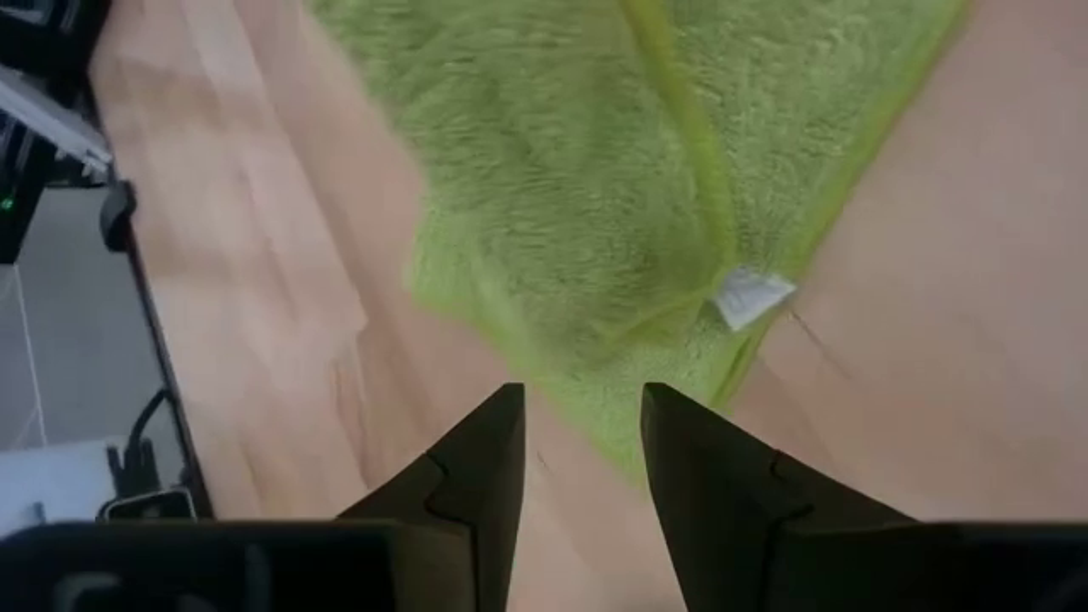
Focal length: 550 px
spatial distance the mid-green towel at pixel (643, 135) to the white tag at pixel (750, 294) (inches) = 2
